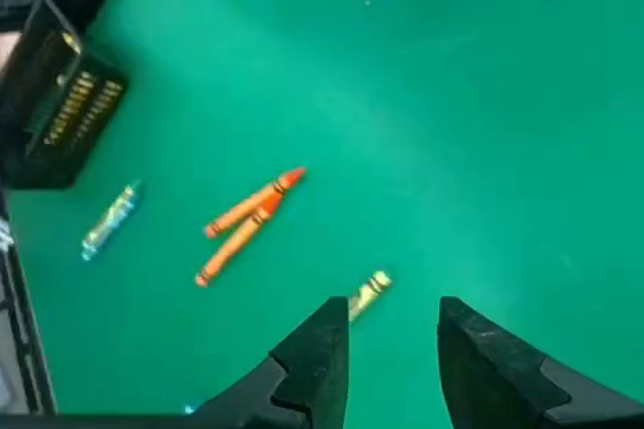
How far the fingers are from the orange-red crayon seen at 277,187? [centimeters] Roughly is fine. Tell me briefly. Answer: 21 cm.
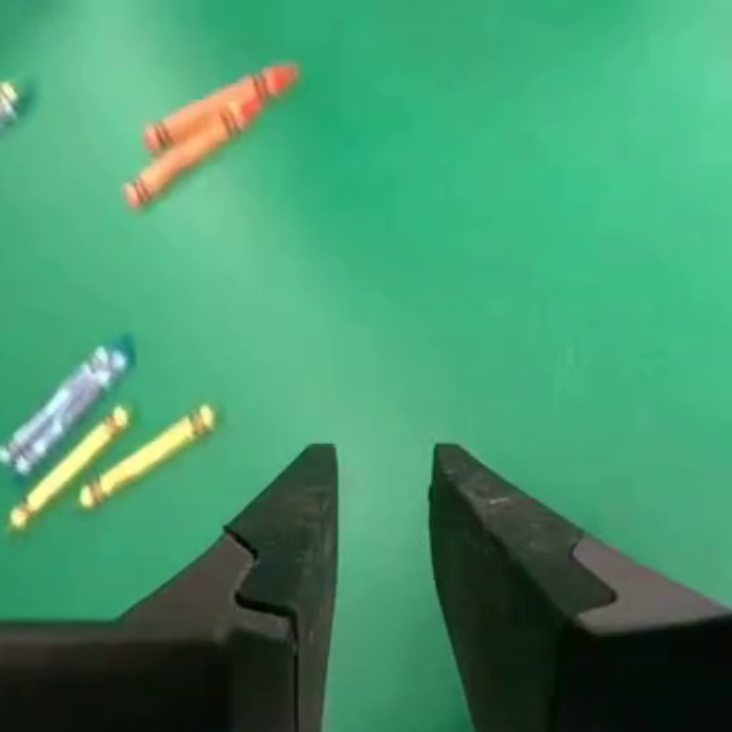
How far the fingers are from the yellow-gold crayon seen at 195,424? [centimeters] Roughly is fine. Tell me briefly. Answer: 23 cm.
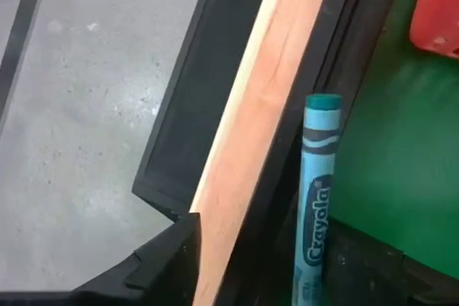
How far the fingers are from the blue crayon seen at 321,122? [centimeters] Roughly is fine. Tell me briefly. Answer: 5 cm.
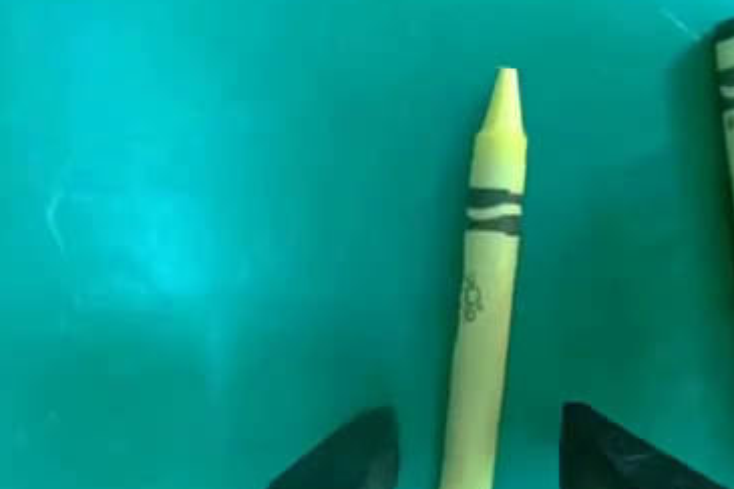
How far the fingers are from the yellow-green crayon seen at 495,200? [centimeters] Roughly is fine. Tell me briefly. Answer: 4 cm.
